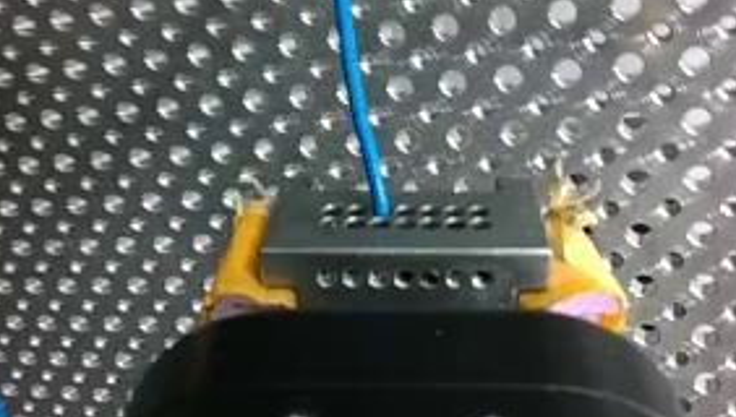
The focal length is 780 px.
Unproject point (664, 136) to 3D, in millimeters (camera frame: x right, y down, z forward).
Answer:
(96, -23, 251)

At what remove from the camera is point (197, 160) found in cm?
31.7

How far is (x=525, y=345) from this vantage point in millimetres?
84

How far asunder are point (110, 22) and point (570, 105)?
17.9cm

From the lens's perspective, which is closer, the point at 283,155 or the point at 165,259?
the point at 283,155

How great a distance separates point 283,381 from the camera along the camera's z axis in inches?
3.17

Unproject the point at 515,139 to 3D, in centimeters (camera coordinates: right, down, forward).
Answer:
(5.1, -2.4, 26.9)

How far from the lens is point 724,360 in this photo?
0.271m

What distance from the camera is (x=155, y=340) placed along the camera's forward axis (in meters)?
0.360

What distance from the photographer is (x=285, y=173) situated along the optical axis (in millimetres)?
304

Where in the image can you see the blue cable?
(356, 58)

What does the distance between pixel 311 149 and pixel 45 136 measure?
0.121m

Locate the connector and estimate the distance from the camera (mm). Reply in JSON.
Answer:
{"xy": [408, 259], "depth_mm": 112}

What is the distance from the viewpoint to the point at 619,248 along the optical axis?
0.885ft

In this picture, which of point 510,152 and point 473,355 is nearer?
point 473,355

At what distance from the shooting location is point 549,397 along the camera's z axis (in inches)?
3.04

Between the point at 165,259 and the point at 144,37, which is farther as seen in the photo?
the point at 165,259

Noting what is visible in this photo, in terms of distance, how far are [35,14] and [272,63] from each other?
0.343ft
